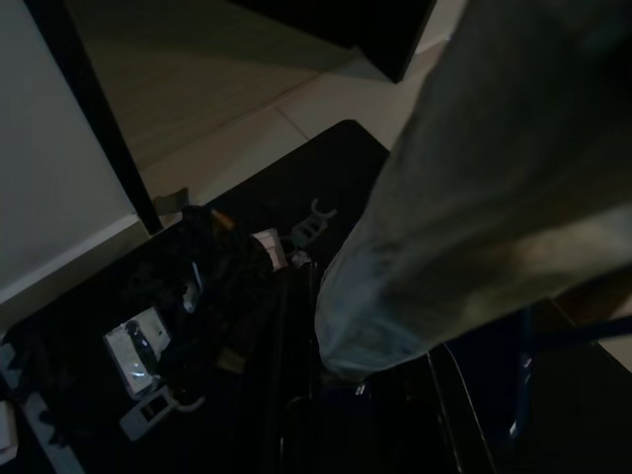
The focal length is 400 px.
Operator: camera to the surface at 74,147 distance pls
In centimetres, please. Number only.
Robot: 56.2
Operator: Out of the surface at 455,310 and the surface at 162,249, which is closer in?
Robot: surface at 455,310
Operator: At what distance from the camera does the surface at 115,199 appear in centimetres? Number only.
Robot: 71.9
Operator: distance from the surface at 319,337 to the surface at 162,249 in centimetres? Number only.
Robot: 83.0
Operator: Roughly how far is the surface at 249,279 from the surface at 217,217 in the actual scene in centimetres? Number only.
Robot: 13.2
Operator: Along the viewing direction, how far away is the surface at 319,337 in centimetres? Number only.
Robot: 7.1
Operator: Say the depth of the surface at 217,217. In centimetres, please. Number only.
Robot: 74.9
